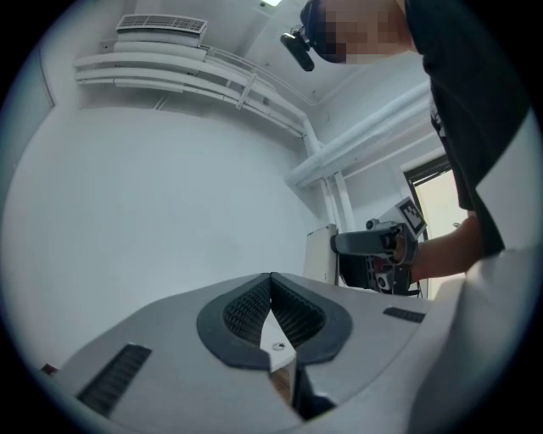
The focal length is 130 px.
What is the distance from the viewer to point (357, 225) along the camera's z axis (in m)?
1.217

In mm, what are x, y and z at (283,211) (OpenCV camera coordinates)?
(132, -48, 1344)

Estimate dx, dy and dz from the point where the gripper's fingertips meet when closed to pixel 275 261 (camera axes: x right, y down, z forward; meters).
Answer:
(0.029, 0.363, 1.019)

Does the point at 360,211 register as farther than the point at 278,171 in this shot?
No

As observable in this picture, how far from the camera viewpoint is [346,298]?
63 millimetres

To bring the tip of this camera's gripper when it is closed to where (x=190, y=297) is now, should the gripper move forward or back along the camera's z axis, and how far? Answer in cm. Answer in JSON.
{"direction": "back", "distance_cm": 4.6}

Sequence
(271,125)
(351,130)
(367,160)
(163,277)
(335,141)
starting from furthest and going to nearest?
(271,125) → (367,160) → (335,141) → (351,130) → (163,277)

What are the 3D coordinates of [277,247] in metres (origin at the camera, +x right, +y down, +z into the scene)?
(0.054, 0.293, 1.179)

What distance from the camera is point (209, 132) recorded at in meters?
1.069

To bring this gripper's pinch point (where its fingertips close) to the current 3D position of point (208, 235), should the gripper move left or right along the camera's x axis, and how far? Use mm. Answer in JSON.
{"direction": "left", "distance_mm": 467}

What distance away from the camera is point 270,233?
3.868ft

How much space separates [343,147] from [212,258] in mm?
1376

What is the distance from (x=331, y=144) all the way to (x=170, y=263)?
152.5cm

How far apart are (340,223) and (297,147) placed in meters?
1.304

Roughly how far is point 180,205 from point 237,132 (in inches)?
39.88

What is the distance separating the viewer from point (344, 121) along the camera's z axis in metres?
1.142

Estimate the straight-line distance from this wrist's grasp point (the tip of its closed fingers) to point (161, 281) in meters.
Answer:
0.932

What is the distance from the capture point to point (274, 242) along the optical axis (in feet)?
3.854

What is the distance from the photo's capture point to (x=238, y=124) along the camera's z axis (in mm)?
1308

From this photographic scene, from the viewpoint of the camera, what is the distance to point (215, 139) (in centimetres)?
109.7

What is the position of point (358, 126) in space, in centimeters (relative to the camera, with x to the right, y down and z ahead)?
(69.2, -71.2, 77.8)

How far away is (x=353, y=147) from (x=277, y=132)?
3.817ft

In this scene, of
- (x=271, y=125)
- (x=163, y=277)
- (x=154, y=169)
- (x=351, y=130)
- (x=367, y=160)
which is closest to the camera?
(x=163, y=277)

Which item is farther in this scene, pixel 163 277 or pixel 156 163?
pixel 156 163

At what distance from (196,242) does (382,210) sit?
1.650m

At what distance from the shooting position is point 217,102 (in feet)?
3.977

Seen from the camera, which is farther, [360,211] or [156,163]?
[360,211]
